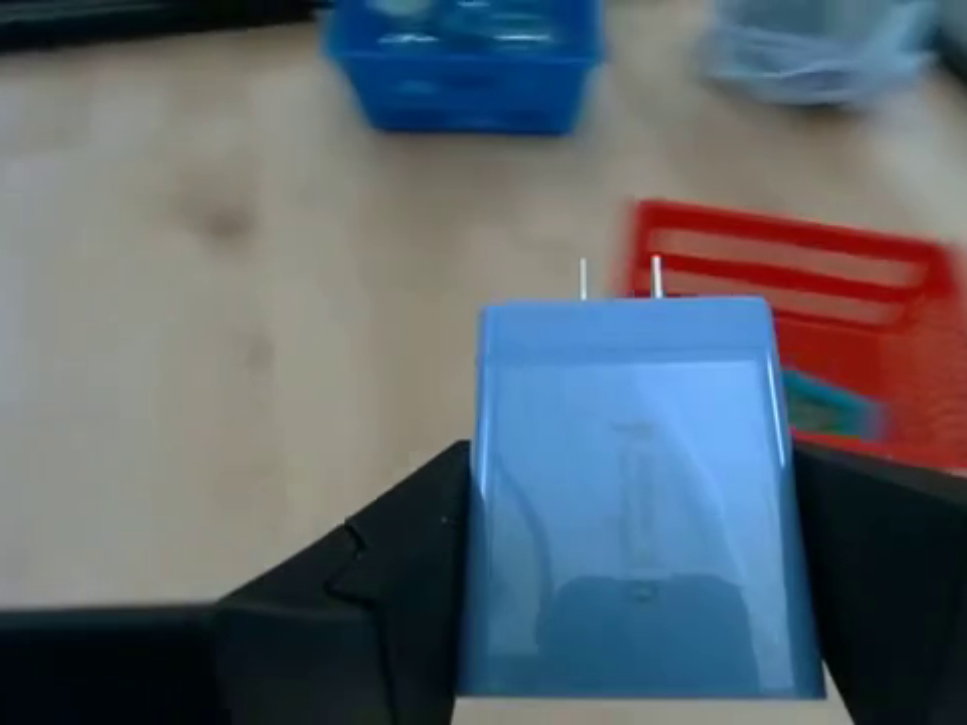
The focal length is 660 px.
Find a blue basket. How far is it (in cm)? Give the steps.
Pixel: (442, 89)
Edges: (341, 67), (593, 67)
Size in pixels = 593 - 341 = 252 px
True size: about 13.9 cm
Depth = focal length * true size / size in pixels = 660 * 13.9 / 252 = 36.4 cm
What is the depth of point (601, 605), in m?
0.083
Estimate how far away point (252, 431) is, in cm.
28.4
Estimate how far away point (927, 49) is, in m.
0.477
